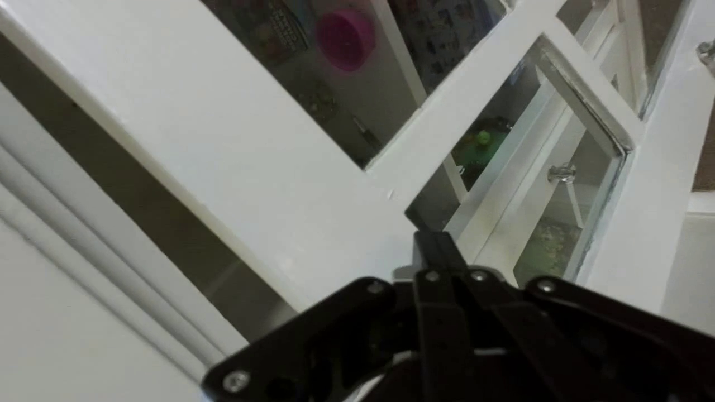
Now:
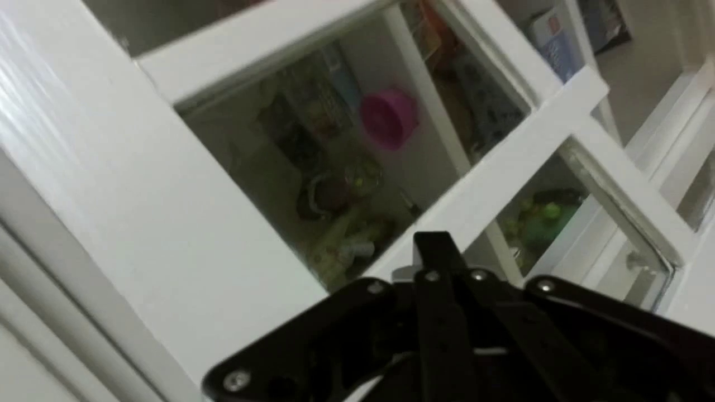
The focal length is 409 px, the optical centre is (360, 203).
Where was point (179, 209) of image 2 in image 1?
[205, 79]
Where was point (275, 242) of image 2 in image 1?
[297, 115]
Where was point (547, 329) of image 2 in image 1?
on the gripper
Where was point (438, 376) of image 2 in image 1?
on the gripper
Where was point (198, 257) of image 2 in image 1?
[230, 126]
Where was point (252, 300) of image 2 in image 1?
[285, 166]
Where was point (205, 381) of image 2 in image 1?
on the gripper
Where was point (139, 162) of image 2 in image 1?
[158, 31]
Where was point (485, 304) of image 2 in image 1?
on the gripper
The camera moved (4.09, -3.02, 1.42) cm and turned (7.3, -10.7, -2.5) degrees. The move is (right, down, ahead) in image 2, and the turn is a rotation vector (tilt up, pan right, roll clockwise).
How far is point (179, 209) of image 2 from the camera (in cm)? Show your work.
In image 1: (205, 79)
Lens distortion: small
Corrected for the turn = (205, 79) rotated by (-7.3, 10.7, 2.5) degrees = (295, 134)
Shift in x = 295 − 179 = 116 px
Pixels from centre = 295 − 360 = -65 px
Depth = (focal length × move right − pixels from centre × move ahead) / shift = (409 × 4.09 − (-65) × 1.42) / 116 = (1672.81 − (-92.3)) / 116 = 1765.11 / 116 = 15.2 cm
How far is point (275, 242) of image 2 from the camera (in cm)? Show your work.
In image 1: (297, 115)
Lens distortion: small
Corrected for the turn = (297, 115) rotated by (-7.3, 10.7, 2.5) degrees = (377, 168)
Shift in x = 377 − 275 = 102 px
Pixels from centre = 377 − 360 = 17 px
Depth = (focal length × move right − pixels from centre × move ahead) / shift = (409 × 4.09 − 17 × 1.42) / 102 = (1672.81 − 24.14) / 102 = 1648.67 / 102 = 16.2 cm
